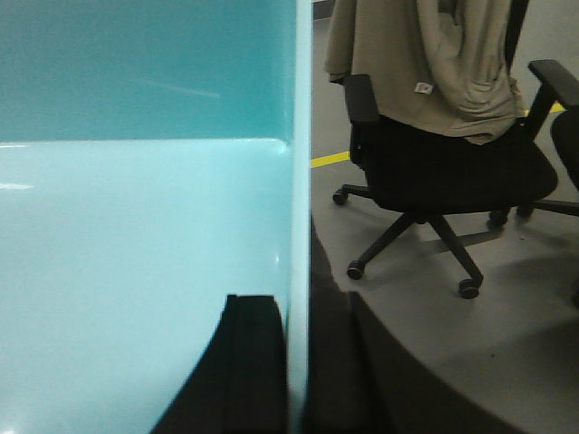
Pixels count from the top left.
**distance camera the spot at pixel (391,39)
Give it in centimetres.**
Somewhere near 110.2 cm.

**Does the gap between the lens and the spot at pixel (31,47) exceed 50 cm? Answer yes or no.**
no

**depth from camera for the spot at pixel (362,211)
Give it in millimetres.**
Depth: 1774 mm.

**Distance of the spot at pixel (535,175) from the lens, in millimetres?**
About 1159 mm from the camera.

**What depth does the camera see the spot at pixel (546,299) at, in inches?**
Maybe 55.9 in.

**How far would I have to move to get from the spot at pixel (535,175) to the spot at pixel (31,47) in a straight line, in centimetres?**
~120.3 cm

